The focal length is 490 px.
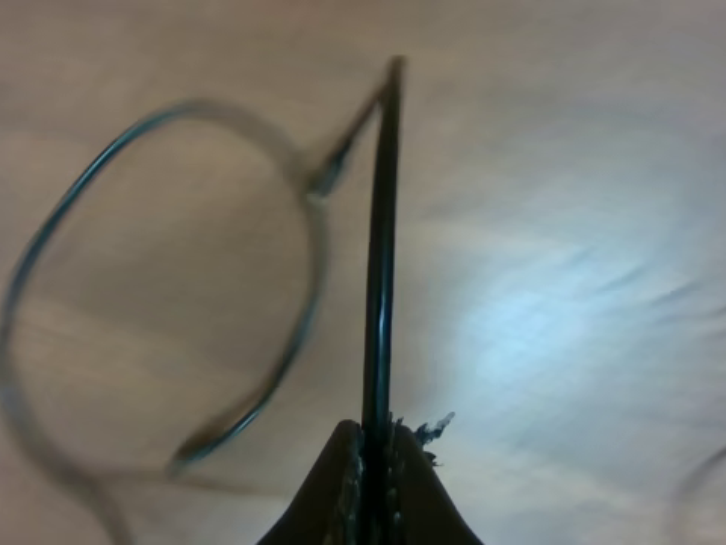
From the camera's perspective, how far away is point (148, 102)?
30.5cm

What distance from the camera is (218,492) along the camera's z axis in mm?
298

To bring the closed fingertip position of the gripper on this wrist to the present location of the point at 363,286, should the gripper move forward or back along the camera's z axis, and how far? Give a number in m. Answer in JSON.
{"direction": "forward", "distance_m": 0.190}

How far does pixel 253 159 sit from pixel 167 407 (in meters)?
0.16

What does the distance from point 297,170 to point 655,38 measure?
8.35 inches

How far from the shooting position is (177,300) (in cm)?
30.2

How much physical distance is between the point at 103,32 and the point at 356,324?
0.24 m

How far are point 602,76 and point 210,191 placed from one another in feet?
0.77

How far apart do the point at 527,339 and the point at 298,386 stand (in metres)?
0.13

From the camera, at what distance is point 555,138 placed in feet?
0.88

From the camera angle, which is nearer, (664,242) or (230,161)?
(664,242)

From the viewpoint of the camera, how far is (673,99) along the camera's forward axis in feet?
0.85

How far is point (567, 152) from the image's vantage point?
10.56 inches

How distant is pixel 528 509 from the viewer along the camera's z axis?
27.1 centimetres

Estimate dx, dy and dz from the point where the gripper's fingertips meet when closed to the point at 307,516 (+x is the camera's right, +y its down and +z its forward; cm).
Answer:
(-0.9, -0.4, -3.5)

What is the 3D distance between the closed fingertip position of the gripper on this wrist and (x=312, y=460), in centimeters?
21.2

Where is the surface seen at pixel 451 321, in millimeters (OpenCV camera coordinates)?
(50, 28, 277)

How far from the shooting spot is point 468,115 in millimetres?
276

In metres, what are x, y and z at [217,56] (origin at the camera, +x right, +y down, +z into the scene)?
(-0.088, -0.130, 0.298)

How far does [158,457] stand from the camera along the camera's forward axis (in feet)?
1.00

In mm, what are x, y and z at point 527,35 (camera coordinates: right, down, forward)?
(92, -133, 271)

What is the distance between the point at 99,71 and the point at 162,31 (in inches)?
1.88

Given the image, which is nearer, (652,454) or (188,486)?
(652,454)

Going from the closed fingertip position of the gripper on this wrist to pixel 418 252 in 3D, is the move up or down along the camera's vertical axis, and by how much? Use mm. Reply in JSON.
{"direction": "up", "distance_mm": 46}

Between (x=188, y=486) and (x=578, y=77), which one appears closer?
(x=578, y=77)
